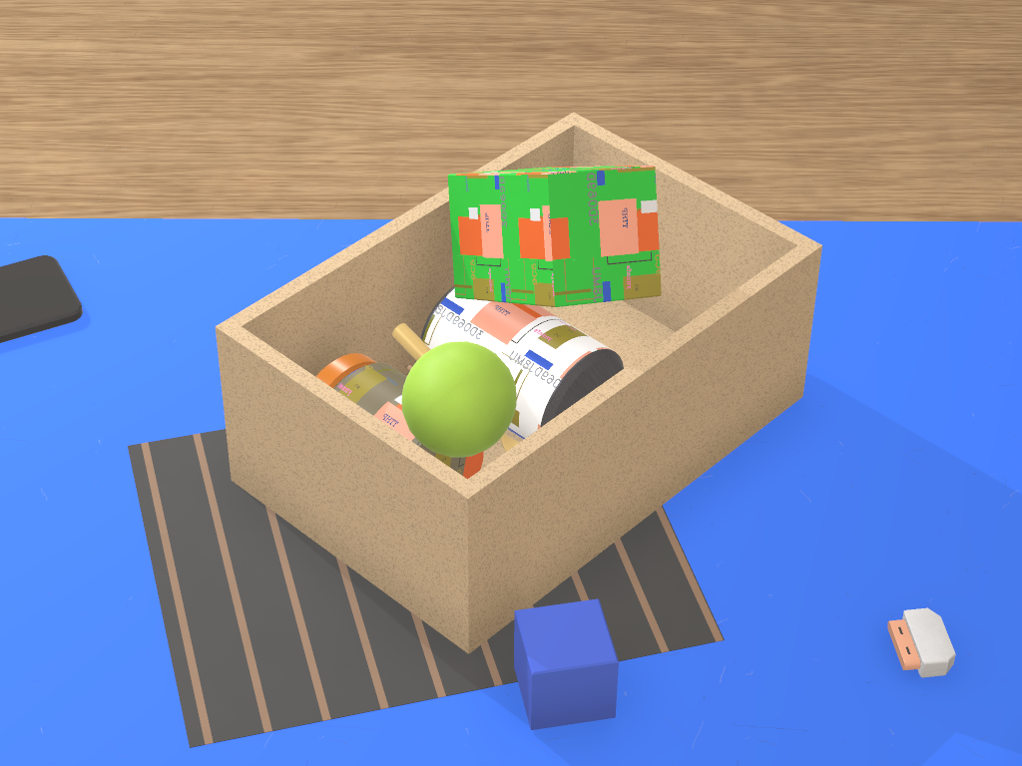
Operator: Tell me which of the plug seen at 922,642 and point 673,161 sits nearer to the lens.
Robot: the plug seen at 922,642
Operator: In the actual world, the plug seen at 922,642 is how far from the block seen at 565,664?
Robot: 0.21 metres
Operator: What is the distance between the camera and point 680,158?
Robot: 2.62 metres
